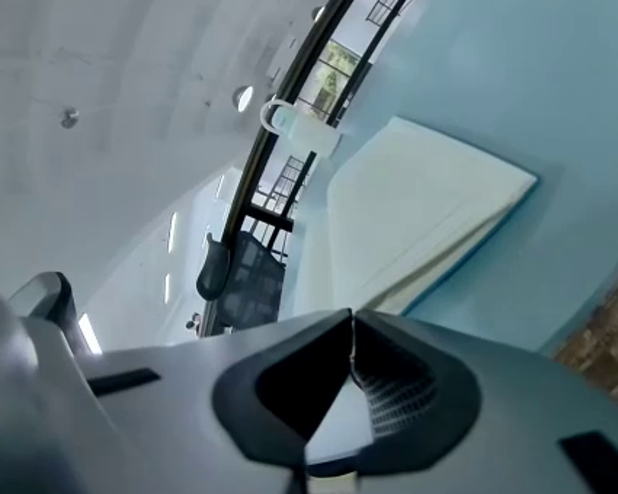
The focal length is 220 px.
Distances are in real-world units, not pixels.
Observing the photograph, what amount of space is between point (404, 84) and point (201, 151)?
190.08 inches

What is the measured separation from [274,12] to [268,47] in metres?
0.884

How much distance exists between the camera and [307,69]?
2.124 feet

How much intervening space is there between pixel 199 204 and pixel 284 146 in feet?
9.978

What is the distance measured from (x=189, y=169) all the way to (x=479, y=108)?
4.294 metres

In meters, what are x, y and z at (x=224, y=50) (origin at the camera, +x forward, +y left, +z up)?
(3.405, 1.982, 3.884)

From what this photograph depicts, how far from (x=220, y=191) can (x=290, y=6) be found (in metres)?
4.866

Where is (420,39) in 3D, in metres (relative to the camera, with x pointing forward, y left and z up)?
(0.233, -0.175, 0.346)

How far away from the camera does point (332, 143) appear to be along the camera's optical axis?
19.98 inches

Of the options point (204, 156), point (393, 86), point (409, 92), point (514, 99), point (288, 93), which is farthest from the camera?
point (204, 156)

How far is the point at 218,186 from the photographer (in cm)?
508.4

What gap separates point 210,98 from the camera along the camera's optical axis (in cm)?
409.9

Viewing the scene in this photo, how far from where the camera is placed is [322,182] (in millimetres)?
529

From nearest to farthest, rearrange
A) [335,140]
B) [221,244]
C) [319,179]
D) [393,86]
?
1. [393,86]
2. [335,140]
3. [319,179]
4. [221,244]

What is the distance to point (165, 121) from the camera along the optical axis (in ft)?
11.196

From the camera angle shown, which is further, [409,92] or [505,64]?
[409,92]

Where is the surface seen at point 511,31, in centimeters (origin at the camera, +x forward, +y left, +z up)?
(6.9, -14.8, 16.0)

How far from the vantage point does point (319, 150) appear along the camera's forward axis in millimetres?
531

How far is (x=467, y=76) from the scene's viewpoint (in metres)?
0.115

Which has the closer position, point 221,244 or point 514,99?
point 514,99

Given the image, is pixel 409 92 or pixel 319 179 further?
pixel 319 179

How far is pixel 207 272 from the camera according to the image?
1.027 meters

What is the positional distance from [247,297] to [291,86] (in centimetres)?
89.6
